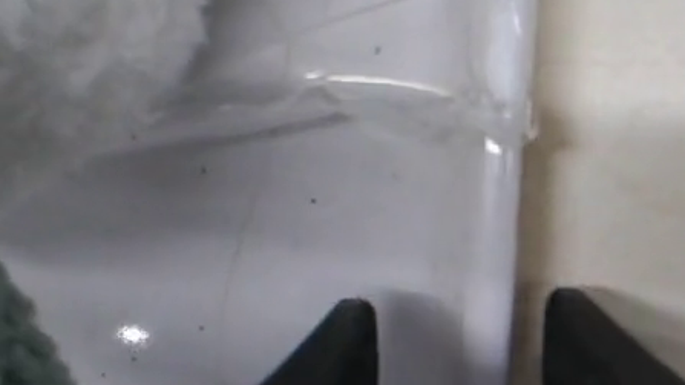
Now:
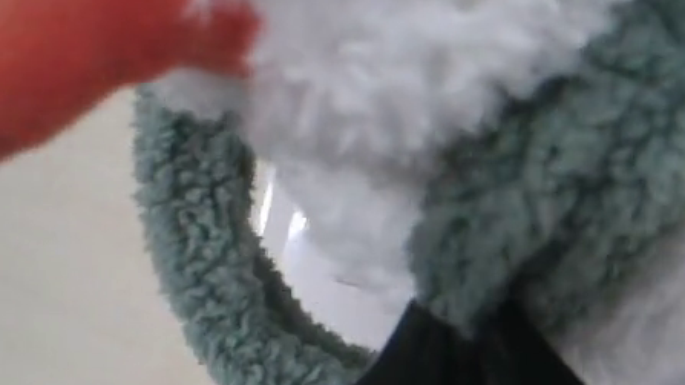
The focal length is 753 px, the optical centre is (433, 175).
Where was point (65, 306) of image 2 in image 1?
out of view
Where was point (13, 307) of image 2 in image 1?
out of view
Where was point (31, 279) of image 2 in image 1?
out of view
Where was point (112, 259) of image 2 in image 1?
out of view
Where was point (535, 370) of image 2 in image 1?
on the gripper
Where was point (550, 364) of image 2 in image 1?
on the gripper
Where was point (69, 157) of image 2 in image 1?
out of view
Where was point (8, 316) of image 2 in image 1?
out of view
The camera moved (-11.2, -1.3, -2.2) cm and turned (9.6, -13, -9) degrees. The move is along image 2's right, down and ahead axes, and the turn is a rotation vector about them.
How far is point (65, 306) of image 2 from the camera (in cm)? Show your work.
Same point in image 1: out of view, so can't triangulate
Depth ≈ 35.1 cm
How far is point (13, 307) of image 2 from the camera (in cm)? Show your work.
Same point in image 1: out of view, so can't triangulate
Depth ≈ 37.5 cm
